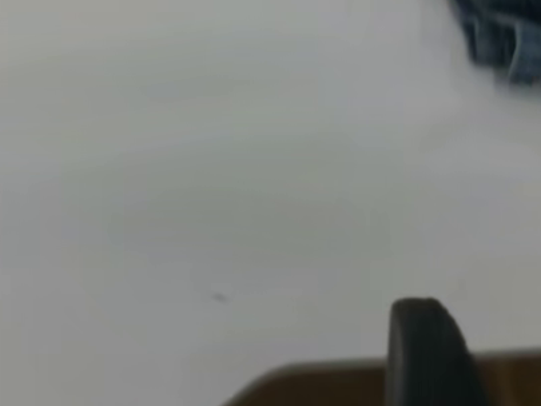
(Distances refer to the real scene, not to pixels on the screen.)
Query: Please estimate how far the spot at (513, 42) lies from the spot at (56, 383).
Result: ~30.7 centimeters
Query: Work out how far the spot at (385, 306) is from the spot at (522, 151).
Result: ~11.7 centimeters
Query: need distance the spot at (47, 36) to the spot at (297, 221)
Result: ~19.1 centimeters
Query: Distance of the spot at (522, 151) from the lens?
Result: ~45.3 centimeters
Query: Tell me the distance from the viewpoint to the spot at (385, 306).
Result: ~42.2 centimeters
